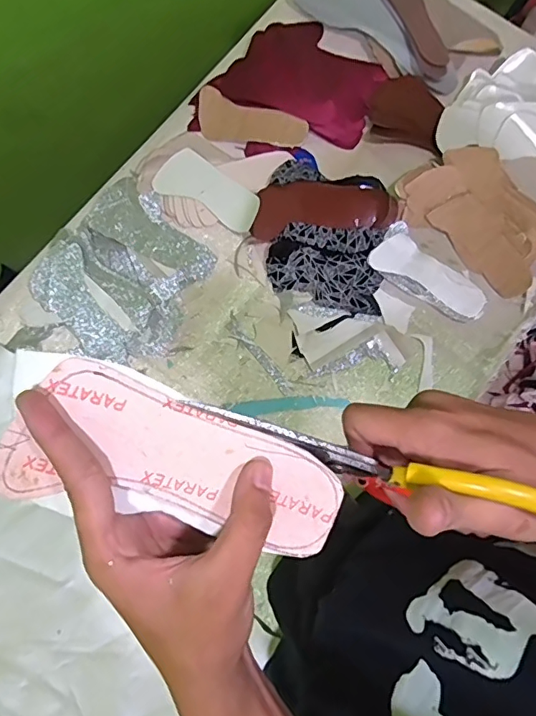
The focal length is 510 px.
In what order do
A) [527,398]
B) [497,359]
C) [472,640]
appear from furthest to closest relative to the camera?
[527,398] → [497,359] → [472,640]

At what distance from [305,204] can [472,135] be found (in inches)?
11.06

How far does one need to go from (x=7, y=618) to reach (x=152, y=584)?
49.9 cm

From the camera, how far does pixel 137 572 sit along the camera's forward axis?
23.3 centimetres

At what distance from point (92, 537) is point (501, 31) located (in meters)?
0.93

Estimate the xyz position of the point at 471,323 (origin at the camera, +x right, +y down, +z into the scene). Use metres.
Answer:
(0.283, -0.047, 0.711)

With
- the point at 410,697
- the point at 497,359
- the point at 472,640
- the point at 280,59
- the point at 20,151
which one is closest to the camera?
the point at 472,640

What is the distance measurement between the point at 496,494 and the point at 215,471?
0.13 meters

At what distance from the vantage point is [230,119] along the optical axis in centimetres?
75.5

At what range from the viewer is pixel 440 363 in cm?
70.0

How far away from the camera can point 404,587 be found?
30.2 centimetres

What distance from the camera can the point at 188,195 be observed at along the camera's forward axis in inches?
28.39

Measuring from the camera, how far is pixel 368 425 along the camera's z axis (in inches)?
10.75

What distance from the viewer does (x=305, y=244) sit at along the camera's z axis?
705 mm

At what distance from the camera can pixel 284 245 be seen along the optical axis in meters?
0.70

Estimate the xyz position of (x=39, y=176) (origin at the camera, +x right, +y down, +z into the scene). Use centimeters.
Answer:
(-53.0, -42.2, 118.6)

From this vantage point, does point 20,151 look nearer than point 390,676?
No

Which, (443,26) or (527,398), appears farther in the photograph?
(527,398)

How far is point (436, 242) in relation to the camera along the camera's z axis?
2.420ft

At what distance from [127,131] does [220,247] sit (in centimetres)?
63.9

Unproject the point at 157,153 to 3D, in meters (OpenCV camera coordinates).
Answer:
(-0.161, -0.298, 0.743)

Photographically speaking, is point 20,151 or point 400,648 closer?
point 400,648

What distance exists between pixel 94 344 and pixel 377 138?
50.5 centimetres
